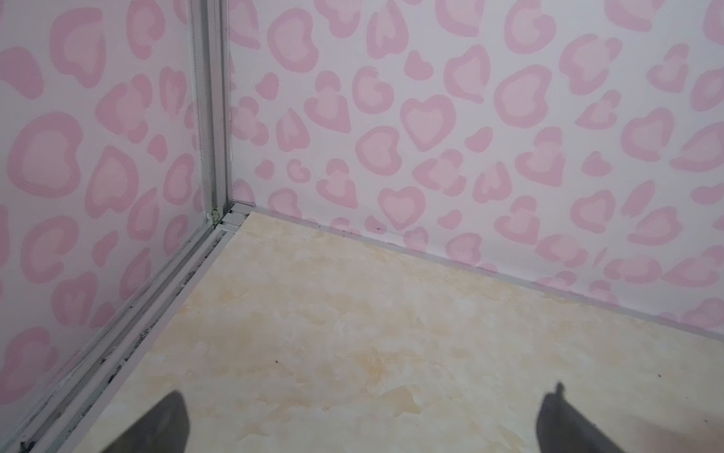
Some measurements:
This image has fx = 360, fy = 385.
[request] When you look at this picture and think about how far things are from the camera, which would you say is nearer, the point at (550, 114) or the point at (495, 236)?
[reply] The point at (550, 114).
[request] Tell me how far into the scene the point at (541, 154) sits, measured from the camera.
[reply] 47.7 cm.
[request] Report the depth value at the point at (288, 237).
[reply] 53.5 cm.
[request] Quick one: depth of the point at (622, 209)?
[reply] 49.7 cm.
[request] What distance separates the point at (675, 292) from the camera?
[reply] 54.9 cm.
